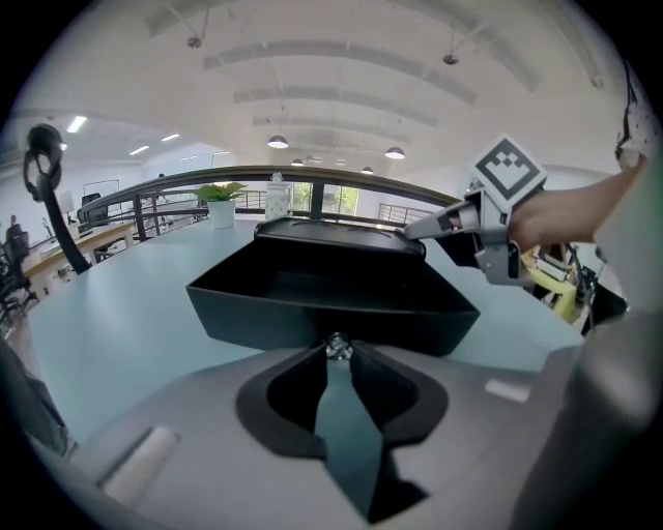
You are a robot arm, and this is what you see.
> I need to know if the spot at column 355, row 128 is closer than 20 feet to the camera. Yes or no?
Yes
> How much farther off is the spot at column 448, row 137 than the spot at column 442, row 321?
9.0 feet
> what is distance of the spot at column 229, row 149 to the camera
10.5 feet
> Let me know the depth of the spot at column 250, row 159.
14.1 feet
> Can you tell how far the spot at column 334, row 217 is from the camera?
2.7 feet
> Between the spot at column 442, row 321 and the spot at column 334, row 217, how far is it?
2.6 feet
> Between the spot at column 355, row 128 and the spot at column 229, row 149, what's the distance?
12.5 feet
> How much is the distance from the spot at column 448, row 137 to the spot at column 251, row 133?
18.7 feet
